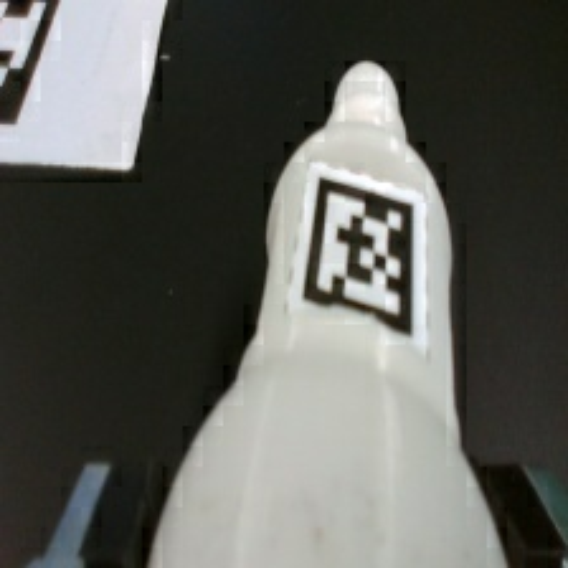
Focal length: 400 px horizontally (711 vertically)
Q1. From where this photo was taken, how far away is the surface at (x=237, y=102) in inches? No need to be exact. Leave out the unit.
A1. 6

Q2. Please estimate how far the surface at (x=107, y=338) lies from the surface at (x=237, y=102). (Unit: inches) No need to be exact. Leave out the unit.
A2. 3

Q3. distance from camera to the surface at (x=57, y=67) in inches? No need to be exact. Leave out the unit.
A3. 7

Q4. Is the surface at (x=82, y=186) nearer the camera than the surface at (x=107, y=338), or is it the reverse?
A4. surface at (x=107, y=338)

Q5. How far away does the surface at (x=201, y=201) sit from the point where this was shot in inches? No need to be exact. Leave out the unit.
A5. 6

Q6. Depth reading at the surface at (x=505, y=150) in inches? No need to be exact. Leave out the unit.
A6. 6

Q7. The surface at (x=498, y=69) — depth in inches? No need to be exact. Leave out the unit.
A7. 6

